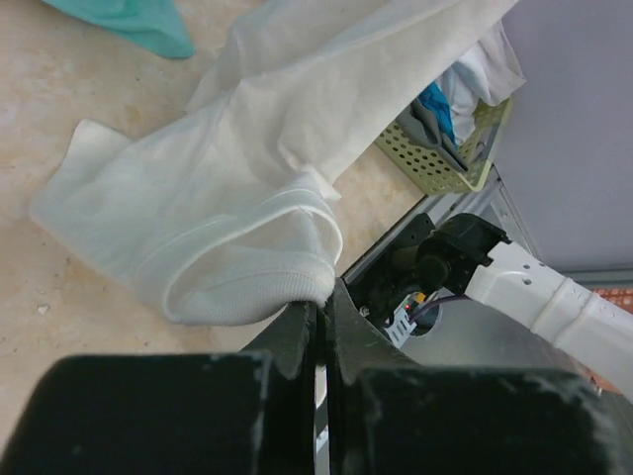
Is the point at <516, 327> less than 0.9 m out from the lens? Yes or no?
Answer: Yes.
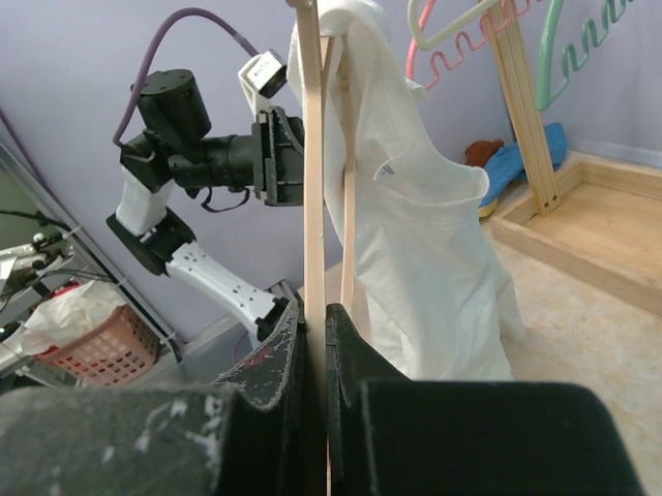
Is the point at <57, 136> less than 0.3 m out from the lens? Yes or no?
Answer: No.
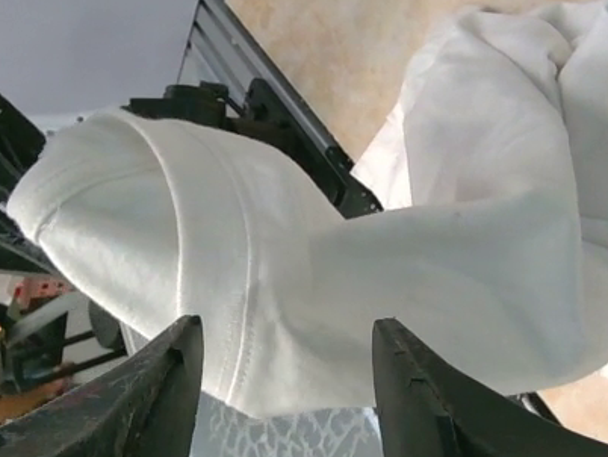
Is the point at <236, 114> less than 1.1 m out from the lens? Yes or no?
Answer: Yes.
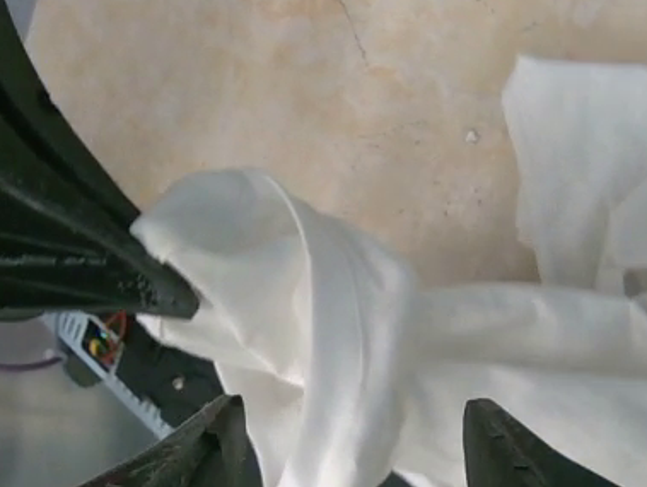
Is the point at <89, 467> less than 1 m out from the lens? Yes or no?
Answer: Yes.
